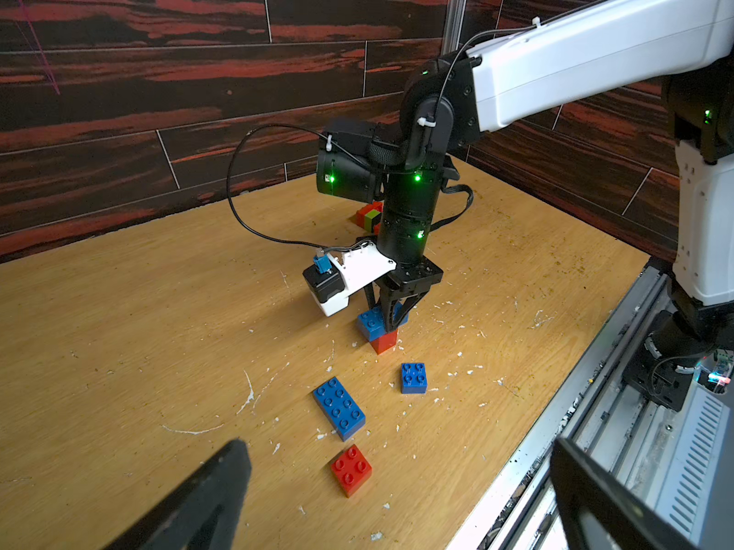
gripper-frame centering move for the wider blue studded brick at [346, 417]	left: 5.3 centimetres, down: 20.6 centimetres
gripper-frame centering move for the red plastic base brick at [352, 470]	left: 4.2 centimetres, down: 22.2 centimetres
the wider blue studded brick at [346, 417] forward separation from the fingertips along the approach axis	18.6 centimetres
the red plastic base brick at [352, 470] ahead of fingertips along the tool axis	13.7 centimetres
